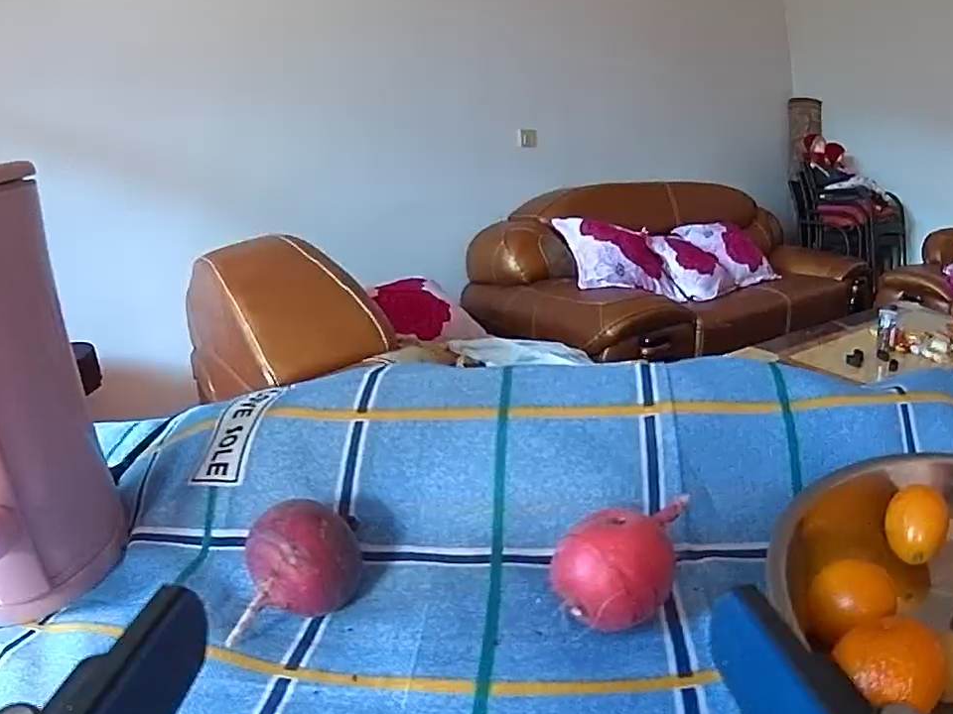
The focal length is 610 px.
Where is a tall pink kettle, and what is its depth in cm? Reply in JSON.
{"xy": [7, 494], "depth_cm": 23.3}
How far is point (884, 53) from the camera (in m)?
2.816
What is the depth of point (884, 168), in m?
3.136
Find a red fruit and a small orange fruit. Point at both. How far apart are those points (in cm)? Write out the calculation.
Red fruit: at (613, 565), depth ≈ 21.7 cm
Small orange fruit: at (917, 512), depth ≈ 23.0 cm
Offset in the image plane ≈ 16.5 cm
Depth offset = 23.0 - 21.7 = 1.3 cm
Total distance = √(offset in the image plane² + depth offset²) = √(16.5² + 1.3²) = 16.6 cm
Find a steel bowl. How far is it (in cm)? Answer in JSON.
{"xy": [829, 530], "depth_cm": 24.3}
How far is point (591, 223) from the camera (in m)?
2.403
